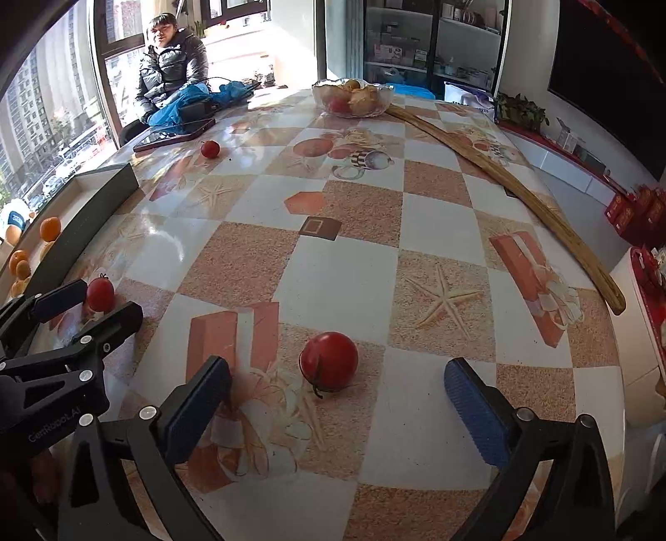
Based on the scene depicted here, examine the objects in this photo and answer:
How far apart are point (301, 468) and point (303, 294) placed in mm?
87

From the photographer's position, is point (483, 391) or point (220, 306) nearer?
point (483, 391)

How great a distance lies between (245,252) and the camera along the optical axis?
15.5 centimetres

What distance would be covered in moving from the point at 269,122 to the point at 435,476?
409 millimetres

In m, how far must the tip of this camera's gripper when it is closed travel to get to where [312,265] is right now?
0.053

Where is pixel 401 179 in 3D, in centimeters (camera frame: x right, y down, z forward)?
(5.7, -9.1, 20.6)

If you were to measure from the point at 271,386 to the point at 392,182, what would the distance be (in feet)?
0.596

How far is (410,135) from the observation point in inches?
10.88

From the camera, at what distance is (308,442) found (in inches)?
3.65

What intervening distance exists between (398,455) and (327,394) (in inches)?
1.64

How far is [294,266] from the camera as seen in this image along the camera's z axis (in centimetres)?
14.8

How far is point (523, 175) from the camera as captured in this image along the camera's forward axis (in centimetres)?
22.6

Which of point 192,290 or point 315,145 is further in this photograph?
point 315,145

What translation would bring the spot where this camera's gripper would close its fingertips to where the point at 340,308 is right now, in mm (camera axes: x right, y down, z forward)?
(1, -24, 2)

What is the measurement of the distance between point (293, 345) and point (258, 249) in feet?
0.227

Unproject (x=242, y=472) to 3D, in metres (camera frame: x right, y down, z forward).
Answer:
(-0.040, 0.080, 0.082)

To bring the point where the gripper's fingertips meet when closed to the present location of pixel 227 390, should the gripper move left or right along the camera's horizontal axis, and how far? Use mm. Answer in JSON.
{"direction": "left", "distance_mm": 50}

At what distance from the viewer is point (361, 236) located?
16.2 centimetres

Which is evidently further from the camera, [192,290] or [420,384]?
[192,290]

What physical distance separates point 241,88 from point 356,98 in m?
0.309

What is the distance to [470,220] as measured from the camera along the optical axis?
17.6cm

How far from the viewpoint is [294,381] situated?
4.28 inches

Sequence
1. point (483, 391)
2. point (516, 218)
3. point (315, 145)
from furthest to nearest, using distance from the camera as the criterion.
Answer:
point (315, 145)
point (516, 218)
point (483, 391)

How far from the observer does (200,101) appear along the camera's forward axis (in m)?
0.334

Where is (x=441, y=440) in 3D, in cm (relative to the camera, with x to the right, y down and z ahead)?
(4.7, 6.9, 9.1)

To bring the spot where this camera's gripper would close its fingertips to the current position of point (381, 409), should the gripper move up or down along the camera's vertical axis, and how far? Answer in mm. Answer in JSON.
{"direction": "down", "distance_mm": 18}

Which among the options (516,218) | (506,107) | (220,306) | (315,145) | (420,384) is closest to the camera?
(420,384)
